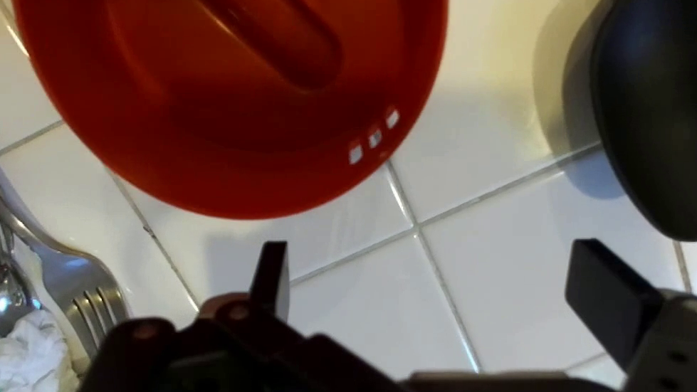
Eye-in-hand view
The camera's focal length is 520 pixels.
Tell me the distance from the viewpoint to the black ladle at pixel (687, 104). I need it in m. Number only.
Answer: 0.210
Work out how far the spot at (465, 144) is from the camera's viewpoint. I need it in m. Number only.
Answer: 0.233
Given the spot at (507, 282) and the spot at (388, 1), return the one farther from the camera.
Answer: spot at (507, 282)
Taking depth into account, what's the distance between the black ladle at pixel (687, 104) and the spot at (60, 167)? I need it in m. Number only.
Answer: 0.260
